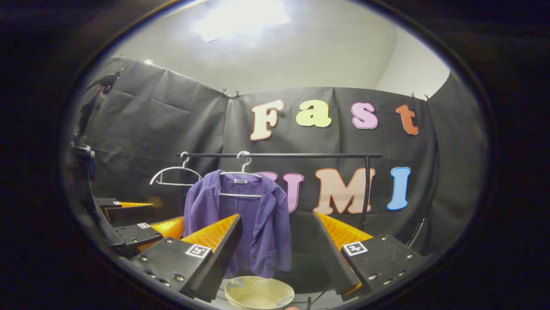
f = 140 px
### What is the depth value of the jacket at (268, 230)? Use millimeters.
484 millimeters or so.

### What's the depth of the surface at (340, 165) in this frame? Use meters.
About 0.715 meters.

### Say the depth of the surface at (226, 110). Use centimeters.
Estimated at 112.7 centimeters.

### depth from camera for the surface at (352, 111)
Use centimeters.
I'd say 77.4 centimeters.

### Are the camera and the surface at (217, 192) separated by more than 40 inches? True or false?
False

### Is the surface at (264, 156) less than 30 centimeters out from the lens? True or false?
False

